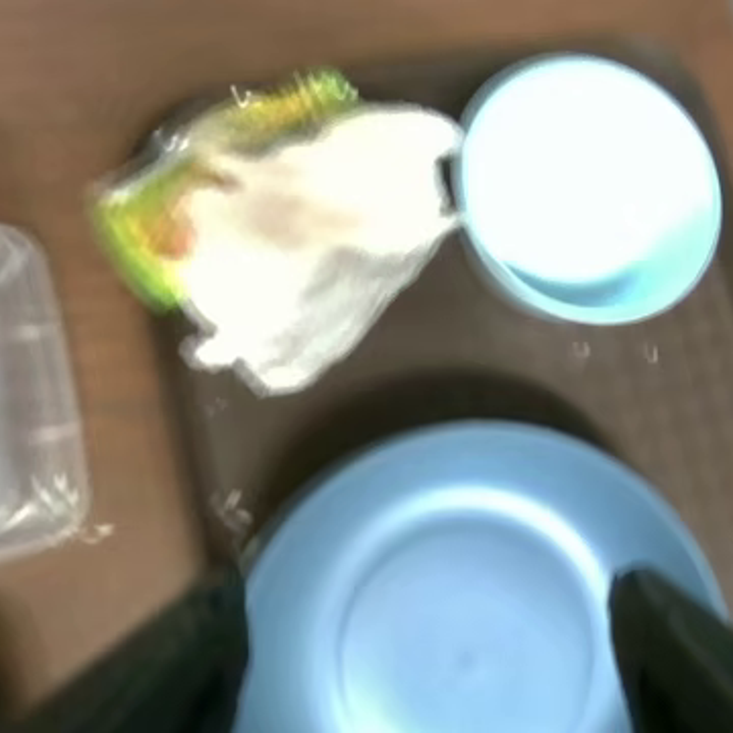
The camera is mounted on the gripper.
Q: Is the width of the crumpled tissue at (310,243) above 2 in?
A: yes
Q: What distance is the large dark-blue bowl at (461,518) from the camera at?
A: The camera is 0.302 m from the large dark-blue bowl at (461,518).
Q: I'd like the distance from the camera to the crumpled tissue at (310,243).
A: It's roughly 0.292 m from the lens.
